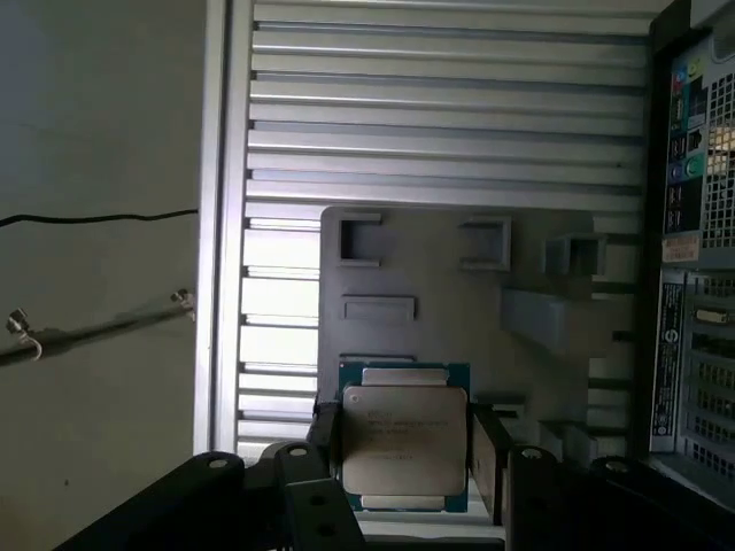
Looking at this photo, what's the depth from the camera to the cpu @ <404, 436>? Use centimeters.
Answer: 16 cm
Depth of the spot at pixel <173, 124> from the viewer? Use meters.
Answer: 1.19 m
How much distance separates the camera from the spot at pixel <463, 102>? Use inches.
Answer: 14 in
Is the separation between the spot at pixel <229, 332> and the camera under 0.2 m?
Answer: no
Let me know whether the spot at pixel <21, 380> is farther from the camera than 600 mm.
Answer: yes
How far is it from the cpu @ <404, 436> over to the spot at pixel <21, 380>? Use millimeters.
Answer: 1448 mm
